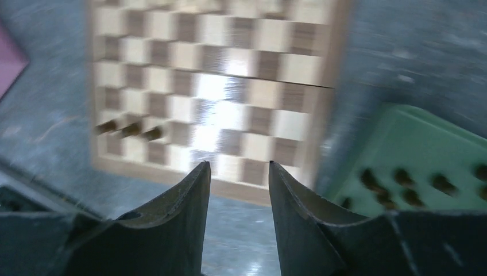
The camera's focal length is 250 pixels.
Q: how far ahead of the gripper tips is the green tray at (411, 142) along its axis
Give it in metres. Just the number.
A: 0.080
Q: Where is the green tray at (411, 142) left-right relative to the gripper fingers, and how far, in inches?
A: 7.2 to the right
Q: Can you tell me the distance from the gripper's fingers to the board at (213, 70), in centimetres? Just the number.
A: 14.8
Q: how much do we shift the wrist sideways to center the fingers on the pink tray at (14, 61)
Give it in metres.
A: 0.315 to the left
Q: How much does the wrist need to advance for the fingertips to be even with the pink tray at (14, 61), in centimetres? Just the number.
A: 22.3
